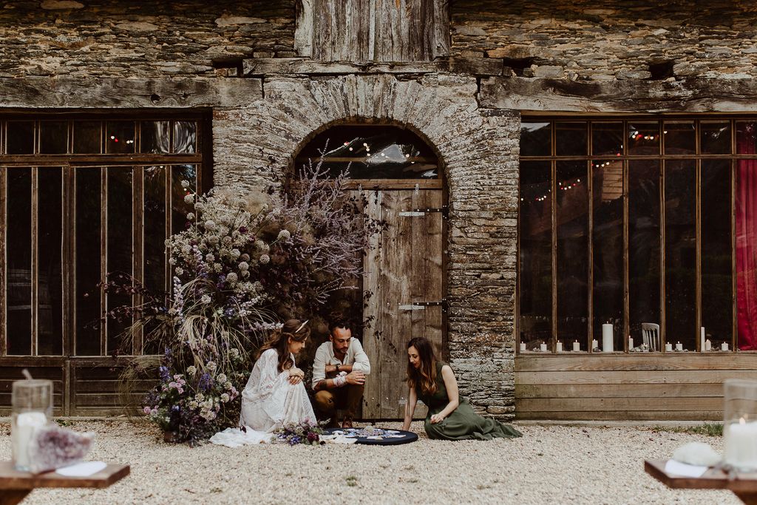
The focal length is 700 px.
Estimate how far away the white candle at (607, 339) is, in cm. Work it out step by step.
Edge pixels: (607, 323), (607, 352)
Physical span ≈ 30.9 cm
Apparent span = 352 - 323 = 29 px
Depth = focal length * physical span / apparent span = 700 * 30.9 / 29 = 745.9 cm
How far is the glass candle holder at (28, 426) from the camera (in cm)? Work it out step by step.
Edge pixels: (30, 376), (29, 471)
Physical span ≈ 39.5 cm
Apparent span = sqrt((30 - 29)^2 + (471 - 376)^2) = 95 px
Depth = focal length * physical span / apparent span = 700 * 39.5 / 95 = 291.1 cm
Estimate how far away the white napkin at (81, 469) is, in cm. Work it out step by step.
Edge pixels: (55, 471), (106, 467)
Physical span ≈ 21.2 cm
Apparent span = sqrt((106 - 55)^2 + (471 - 467)^2) = 51 px
Depth = focal length * physical span / apparent span = 700 * 21.2 / 51 = 291.0 cm
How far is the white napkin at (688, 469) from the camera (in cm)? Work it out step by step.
Edge pixels: (664, 466), (703, 474)
Physical span ≈ 16.7 cm
Apparent span = sqrt((703 - 664)^2 + (474 - 466)^2) = 40 px
Depth = focal length * physical span / apparent span = 700 * 16.7 / 40 = 292.2 cm
